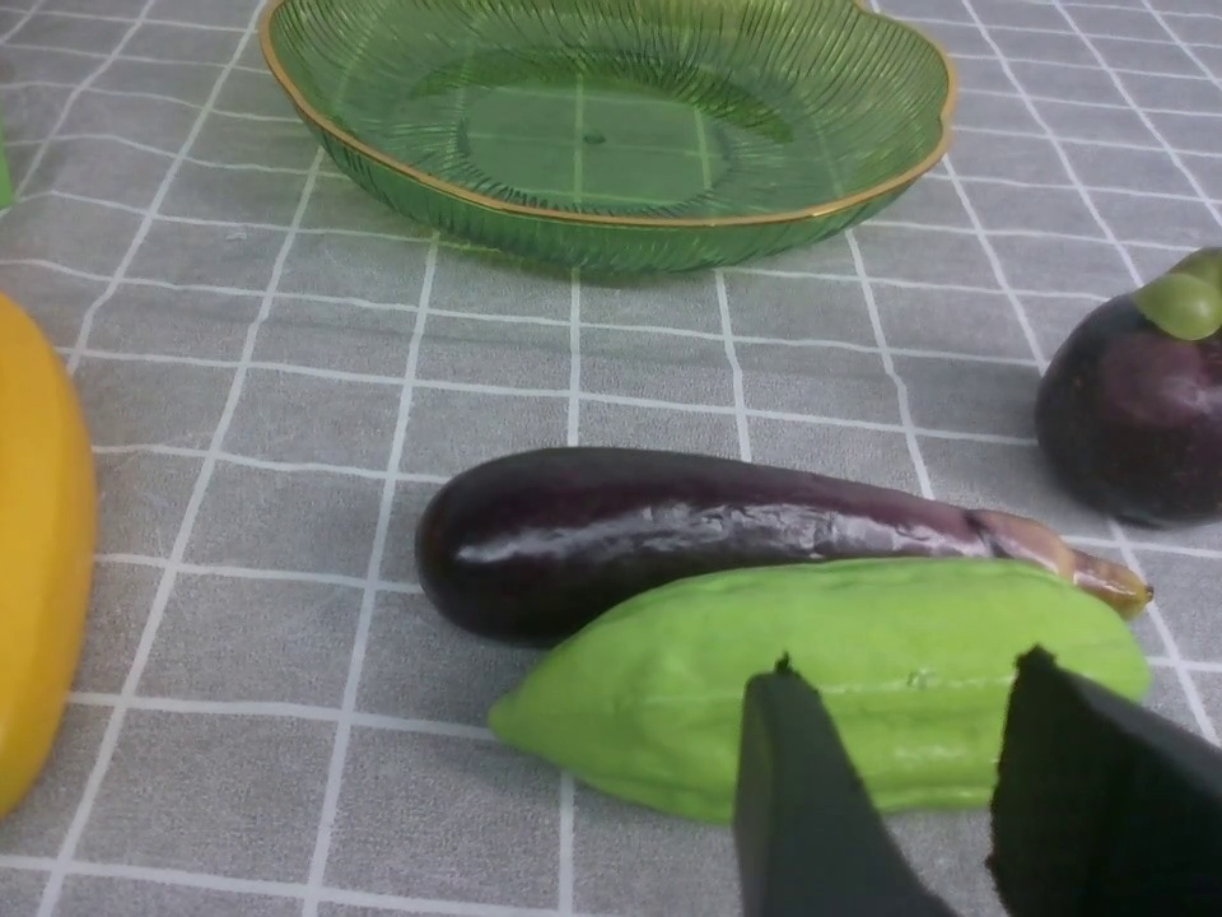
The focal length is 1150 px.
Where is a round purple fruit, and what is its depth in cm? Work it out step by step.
Location: (1144, 422)
Edge pixels: (1143, 287), (1143, 524)
Size in the image = 524 - 287 = 237 px
True size ~ 6.1 cm
Depth = focal length * true size / size in the image = 1150 * 6.1 / 237 = 29.6 cm
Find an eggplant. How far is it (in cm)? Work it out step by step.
Location: (680, 529)
Edge pixels: (415, 554), (1039, 523)
Size in the image = sqrt((1039 - 415)**2 + (554 - 523)**2) = 625 px
True size ~ 13.9 cm
Depth = focal length * true size / size in the image = 1150 * 13.9 / 625 = 25.6 cm
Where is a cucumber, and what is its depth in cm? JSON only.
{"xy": [680, 675], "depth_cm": 21.2}
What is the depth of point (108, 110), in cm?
45.0
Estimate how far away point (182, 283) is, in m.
0.37
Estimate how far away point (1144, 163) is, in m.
0.46
